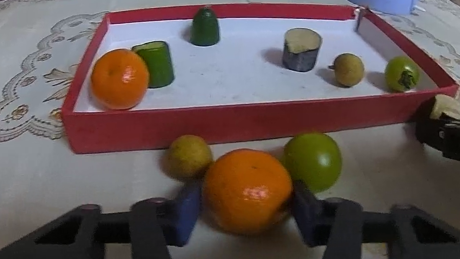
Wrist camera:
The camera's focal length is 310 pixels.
[request] Would carrying the green tomato at (x=402, y=73) to the orange at (x=248, y=191) move it farther from the camera or closer to the camera?
(A) farther (B) closer
[reply] B
[request] To get the small yellow fruit at (x=189, y=157) over to the green tomato at (x=402, y=73), would it have to go right or left in the image?
(A) right (B) left
[reply] A
[request] Which is true of the orange at (x=248, y=191) compared with the red tray at (x=214, y=128): it is farther from the camera, or it is closer to the camera?
(A) farther (B) closer
[reply] B
[request] Estimate the width of the orange at (x=248, y=191): is it below 0.021 metres?
(A) Yes (B) No
[reply] B
